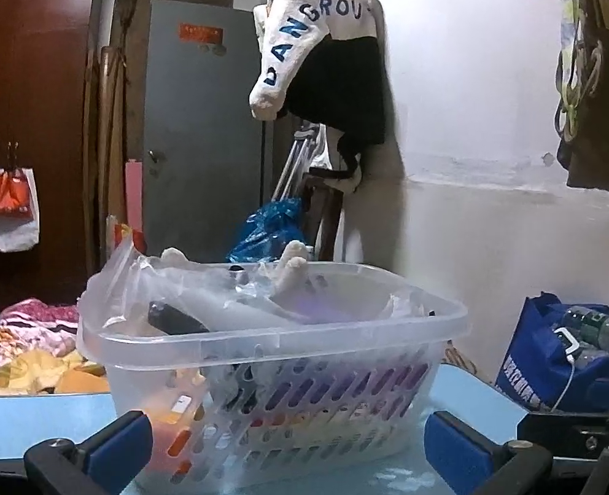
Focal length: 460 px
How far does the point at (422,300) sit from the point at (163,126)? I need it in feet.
8.2

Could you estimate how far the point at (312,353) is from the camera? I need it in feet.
0.9

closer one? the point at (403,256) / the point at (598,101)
point at (598,101)

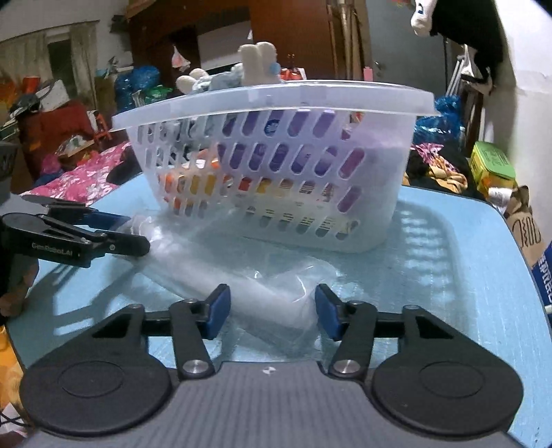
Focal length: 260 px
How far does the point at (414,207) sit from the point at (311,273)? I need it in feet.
0.5

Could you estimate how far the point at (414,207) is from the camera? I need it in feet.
0.8

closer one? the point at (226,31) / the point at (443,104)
point at (443,104)

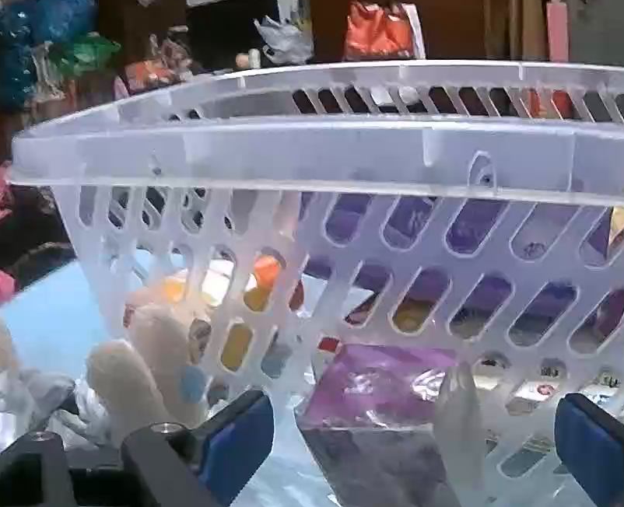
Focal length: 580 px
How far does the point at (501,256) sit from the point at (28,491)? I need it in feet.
0.3

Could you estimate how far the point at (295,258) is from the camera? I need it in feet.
0.5

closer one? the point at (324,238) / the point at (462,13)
point at (324,238)

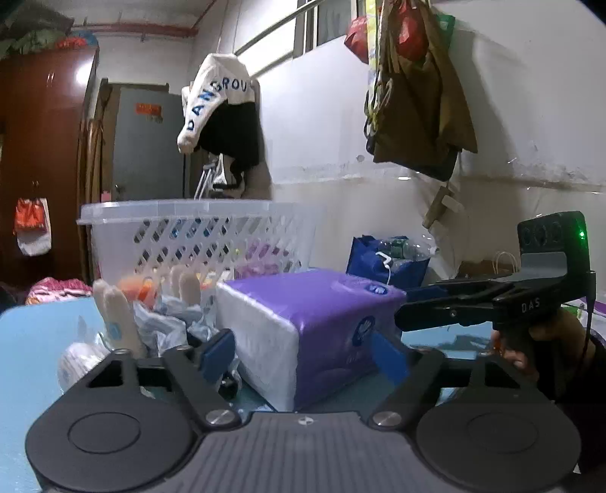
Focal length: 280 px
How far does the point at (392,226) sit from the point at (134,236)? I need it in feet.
2.8

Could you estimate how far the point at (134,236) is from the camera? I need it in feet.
0.7

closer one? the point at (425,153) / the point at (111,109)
point at (425,153)

